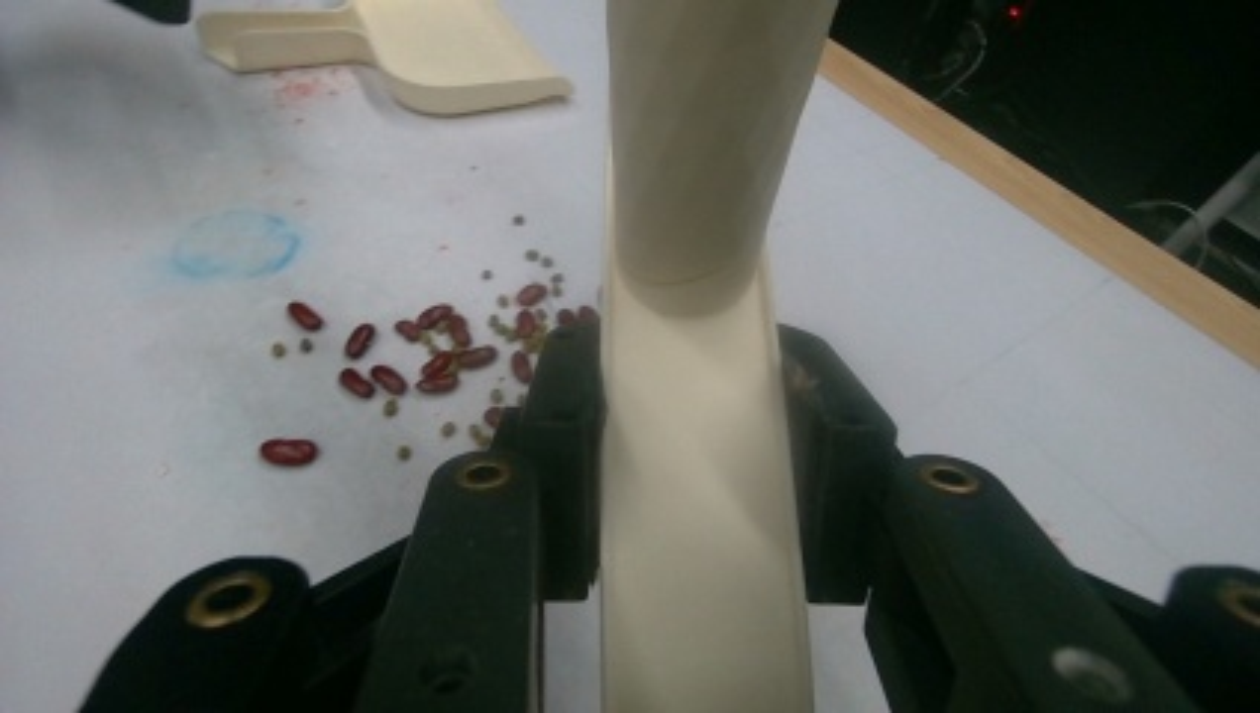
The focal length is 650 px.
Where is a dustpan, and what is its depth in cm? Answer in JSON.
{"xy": [462, 66], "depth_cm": 39.4}
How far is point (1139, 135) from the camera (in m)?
1.425
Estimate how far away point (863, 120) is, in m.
0.427
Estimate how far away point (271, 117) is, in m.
0.337
